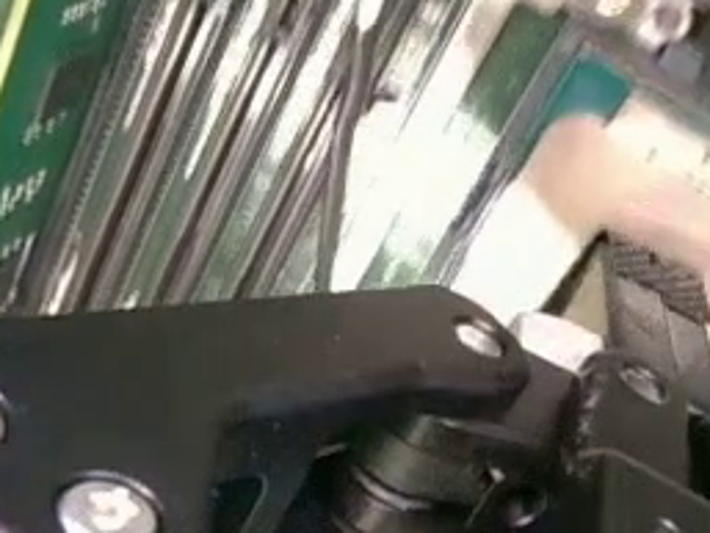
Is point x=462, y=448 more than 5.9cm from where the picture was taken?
yes
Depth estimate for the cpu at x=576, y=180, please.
14.8cm
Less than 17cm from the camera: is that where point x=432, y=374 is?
yes
